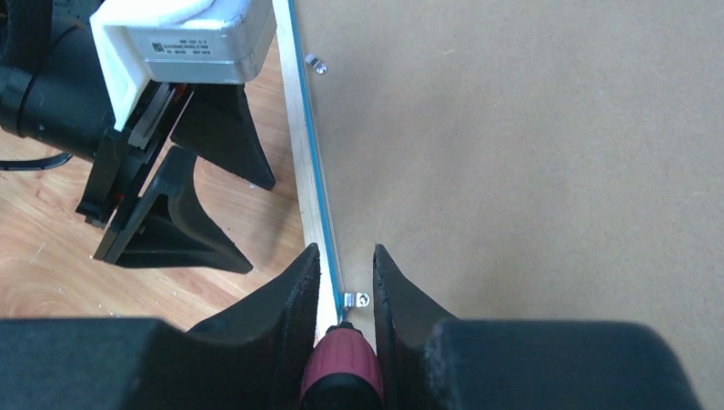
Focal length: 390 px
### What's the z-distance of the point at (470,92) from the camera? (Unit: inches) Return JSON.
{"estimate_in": 10.5}

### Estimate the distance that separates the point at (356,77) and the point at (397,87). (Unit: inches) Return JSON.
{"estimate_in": 1.4}

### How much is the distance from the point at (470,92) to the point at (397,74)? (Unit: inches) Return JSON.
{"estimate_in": 2.3}

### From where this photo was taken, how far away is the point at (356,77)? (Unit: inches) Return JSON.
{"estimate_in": 11.9}

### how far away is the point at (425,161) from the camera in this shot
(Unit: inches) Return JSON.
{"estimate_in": 10.4}

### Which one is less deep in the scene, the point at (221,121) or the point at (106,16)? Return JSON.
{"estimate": "point at (106,16)"}

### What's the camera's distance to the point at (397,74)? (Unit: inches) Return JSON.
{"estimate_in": 11.5}

